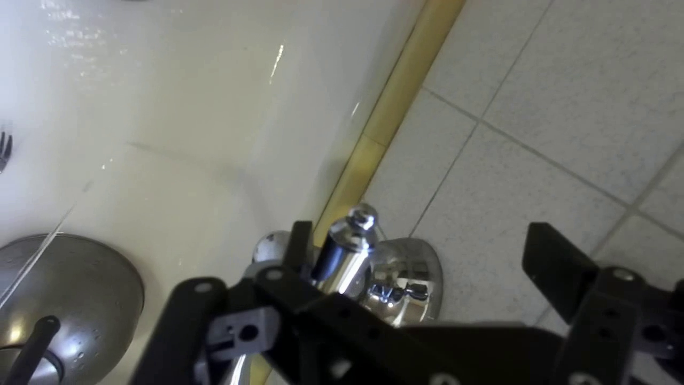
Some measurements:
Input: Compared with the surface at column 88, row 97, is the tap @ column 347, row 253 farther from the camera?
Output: No.
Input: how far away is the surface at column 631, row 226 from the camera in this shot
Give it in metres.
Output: Approximately 0.149 m.
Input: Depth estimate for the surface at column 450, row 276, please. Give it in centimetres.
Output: Approximately 23.0 cm.
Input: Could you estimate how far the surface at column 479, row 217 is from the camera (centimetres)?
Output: Approximately 22.2 cm.
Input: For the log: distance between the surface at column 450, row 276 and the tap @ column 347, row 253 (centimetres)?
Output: Approximately 10.7 cm.
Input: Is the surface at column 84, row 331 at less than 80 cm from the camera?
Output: Yes.
